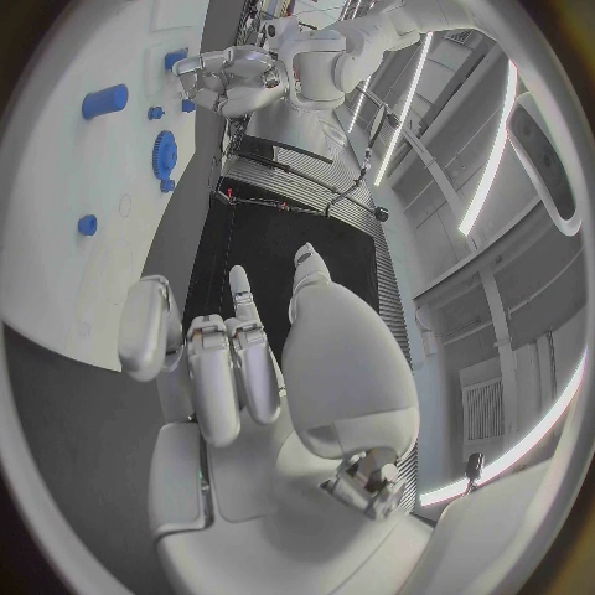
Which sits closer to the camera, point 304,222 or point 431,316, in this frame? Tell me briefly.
point 304,222
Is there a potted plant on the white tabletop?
No, there isn't.
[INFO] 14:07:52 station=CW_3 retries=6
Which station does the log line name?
The log line names station CW_3.
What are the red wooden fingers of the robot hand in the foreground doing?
The fingers are silver-grey and look metallic, not red wood.
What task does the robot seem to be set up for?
Handling or sorting parts on a table
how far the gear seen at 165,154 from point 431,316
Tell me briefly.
I'd say 2.76 m.
